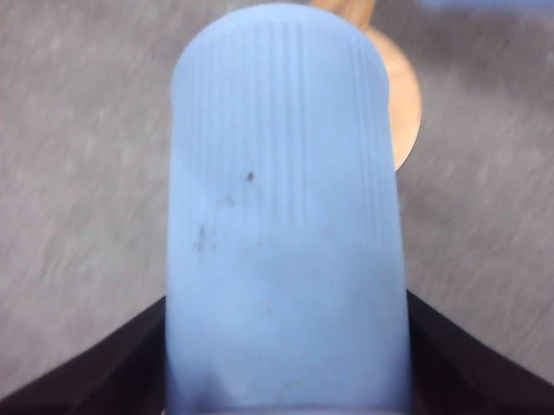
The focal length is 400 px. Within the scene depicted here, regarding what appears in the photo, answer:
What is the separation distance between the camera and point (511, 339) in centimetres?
27.6

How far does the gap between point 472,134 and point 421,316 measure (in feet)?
0.871

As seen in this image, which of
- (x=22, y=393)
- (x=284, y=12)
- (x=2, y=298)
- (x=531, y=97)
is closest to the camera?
(x=22, y=393)

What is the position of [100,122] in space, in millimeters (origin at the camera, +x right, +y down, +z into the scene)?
(-136, -66, 312)

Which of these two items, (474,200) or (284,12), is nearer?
(284,12)

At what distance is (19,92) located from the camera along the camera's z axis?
0.318m

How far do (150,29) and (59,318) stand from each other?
0.762ft

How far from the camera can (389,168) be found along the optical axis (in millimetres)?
94

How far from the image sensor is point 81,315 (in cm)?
27.8

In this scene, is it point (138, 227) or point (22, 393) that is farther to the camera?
point (138, 227)

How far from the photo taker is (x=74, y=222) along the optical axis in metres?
0.294

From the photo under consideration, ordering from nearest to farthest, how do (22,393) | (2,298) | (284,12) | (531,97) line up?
(22,393) < (284,12) < (2,298) < (531,97)

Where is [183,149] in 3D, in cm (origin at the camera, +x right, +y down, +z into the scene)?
(-2.1, -1.3, 9.1)

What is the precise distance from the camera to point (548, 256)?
0.289 meters

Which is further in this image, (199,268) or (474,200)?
(474,200)

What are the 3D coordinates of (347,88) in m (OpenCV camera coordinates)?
(0.016, -0.026, 0.088)

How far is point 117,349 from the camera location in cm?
7.7

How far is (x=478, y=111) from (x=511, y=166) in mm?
50

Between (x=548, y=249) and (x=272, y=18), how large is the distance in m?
0.293

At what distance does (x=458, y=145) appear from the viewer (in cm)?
30.9

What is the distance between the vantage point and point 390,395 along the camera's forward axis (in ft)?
0.255

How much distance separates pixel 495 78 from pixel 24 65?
37.9 cm
